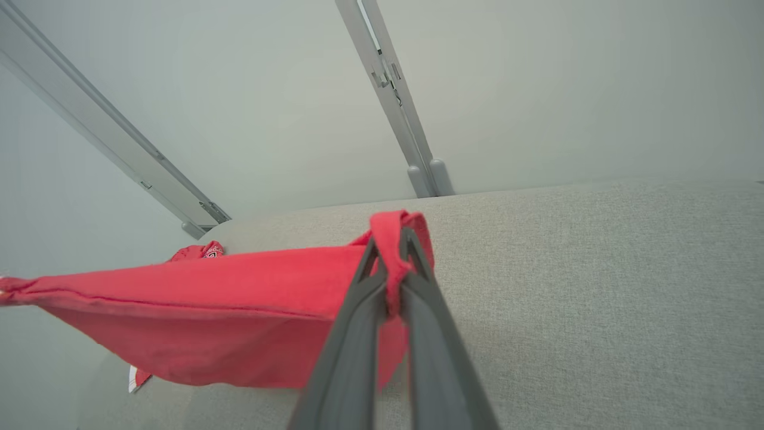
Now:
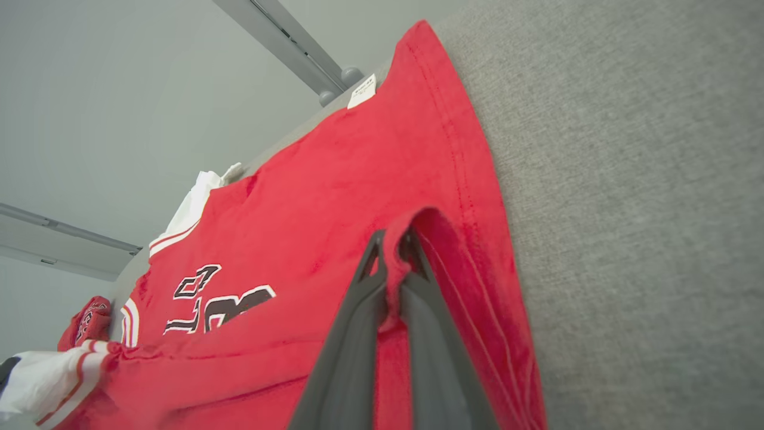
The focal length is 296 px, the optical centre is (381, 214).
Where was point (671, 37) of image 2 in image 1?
[589, 278]
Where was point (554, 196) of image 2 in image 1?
[523, 317]
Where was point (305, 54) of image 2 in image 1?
[413, 141]
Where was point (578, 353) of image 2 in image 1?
[509, 369]
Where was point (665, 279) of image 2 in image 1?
[543, 357]
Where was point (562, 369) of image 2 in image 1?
[503, 372]
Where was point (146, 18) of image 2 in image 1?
[324, 83]
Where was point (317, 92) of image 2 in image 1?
[407, 160]
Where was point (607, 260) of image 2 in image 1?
[530, 345]
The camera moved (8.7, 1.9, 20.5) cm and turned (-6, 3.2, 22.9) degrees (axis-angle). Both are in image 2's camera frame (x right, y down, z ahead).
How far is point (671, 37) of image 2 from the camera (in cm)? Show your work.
In image 1: (589, 278)
Lens distortion: too large to triangulate
Depth by eye ≈ 11.1 cm
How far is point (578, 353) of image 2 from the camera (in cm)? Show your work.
In image 1: (509, 369)
Lens distortion: small
Without the rotation = (509, 369) rotated by (6, -3.2, -22.9) degrees = (527, 275)
Disparity in y = 275 − 353 = -78 px
Pixels from centre = 275 − 214 = 61 px
Depth = (focal length × move down − pixels from centre × move ahead) ÷ disparity = (296 × 1.9 − 61 × 20.5) ÷ (-78) = (562.4 − 1250.5) ÷ (-78) = -688.1 ÷ (-78) = 8.8 cm
